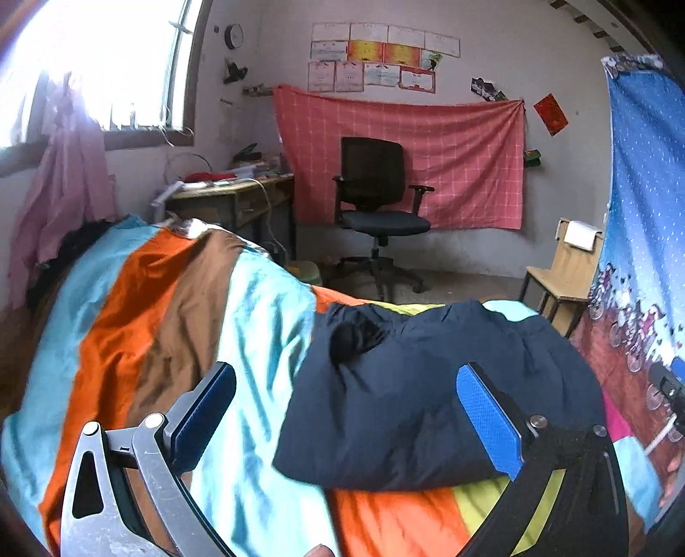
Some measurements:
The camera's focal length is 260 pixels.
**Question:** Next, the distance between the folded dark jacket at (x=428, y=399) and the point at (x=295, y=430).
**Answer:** 152 mm

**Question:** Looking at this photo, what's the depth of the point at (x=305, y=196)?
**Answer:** 1748 mm

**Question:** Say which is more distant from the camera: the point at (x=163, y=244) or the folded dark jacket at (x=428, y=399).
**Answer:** The point at (x=163, y=244)

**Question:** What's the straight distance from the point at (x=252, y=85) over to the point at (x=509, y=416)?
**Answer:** 2074 mm

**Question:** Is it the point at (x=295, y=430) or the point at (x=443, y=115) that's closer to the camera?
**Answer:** The point at (x=295, y=430)

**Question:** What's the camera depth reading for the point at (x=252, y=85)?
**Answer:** 1356 mm

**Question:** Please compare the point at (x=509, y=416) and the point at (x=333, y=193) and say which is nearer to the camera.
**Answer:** The point at (x=509, y=416)

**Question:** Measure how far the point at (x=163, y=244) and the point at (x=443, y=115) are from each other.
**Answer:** 1877 mm

